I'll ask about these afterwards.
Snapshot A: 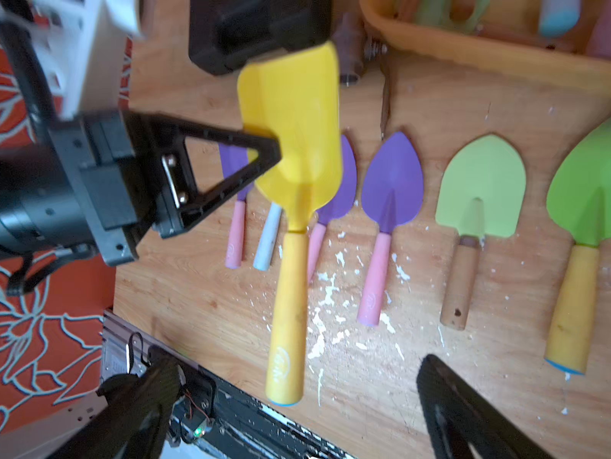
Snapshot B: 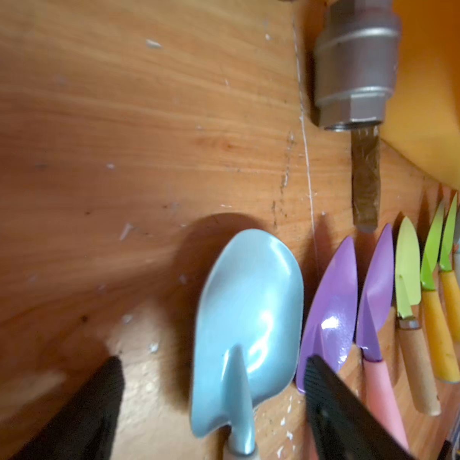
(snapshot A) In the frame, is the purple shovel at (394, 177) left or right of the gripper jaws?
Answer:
right
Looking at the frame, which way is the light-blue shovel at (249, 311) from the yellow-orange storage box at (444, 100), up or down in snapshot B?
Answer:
down
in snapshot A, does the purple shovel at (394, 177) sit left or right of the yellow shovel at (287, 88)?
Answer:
right
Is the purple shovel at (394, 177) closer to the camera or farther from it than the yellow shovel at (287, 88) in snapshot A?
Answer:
farther
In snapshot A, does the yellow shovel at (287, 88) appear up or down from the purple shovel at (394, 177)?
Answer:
up
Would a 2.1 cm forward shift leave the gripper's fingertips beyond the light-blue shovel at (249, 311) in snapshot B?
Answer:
nope
